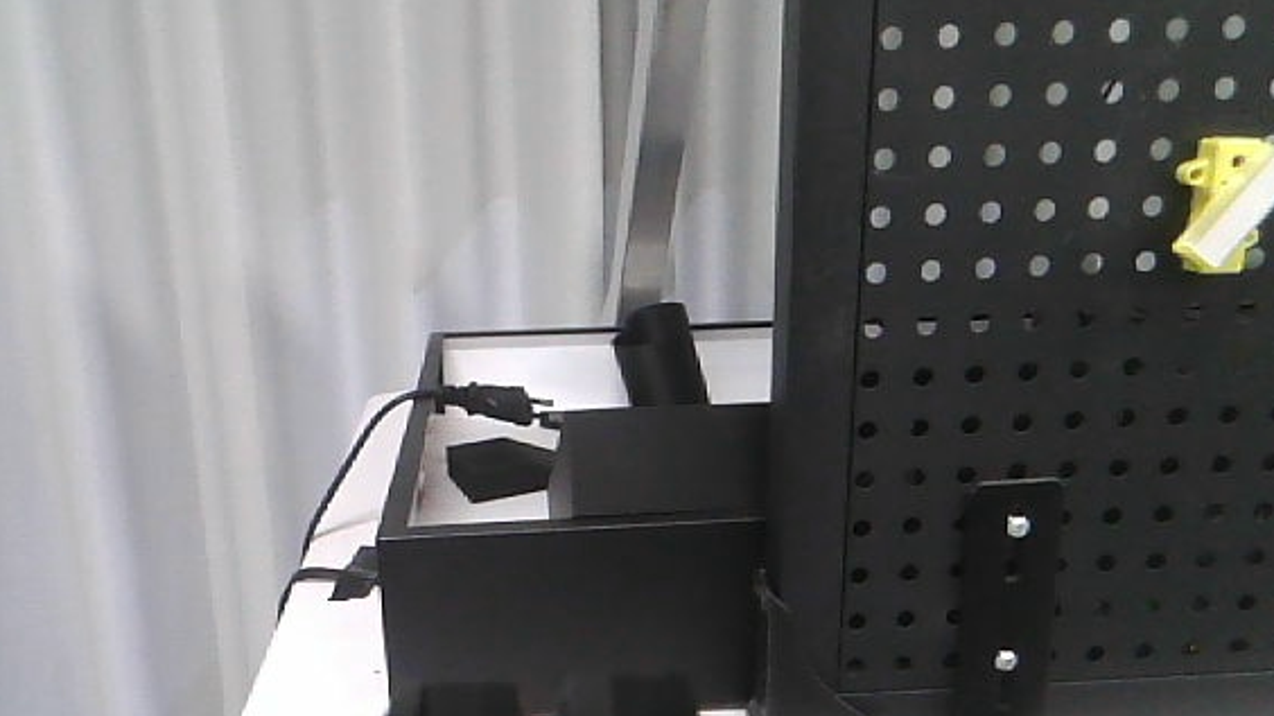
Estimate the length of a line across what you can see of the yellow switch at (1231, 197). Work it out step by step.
True size ~ 3.8 cm
Endpoints: (1231, 136), (1231, 272)
Size in pixels = 272 - 136 = 136 px
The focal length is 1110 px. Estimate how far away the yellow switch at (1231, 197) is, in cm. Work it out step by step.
Depth = focal length * true size / size in pixels = 1110 * 3.8 / 136 = 31.0 cm
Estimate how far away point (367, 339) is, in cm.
109.1
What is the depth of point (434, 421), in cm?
59.3
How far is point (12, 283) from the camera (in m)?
1.050
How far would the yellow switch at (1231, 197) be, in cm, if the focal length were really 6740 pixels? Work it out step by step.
Depth = focal length * true size / size in pixels = 6740 * 3.8 / 136 = 188.3 cm
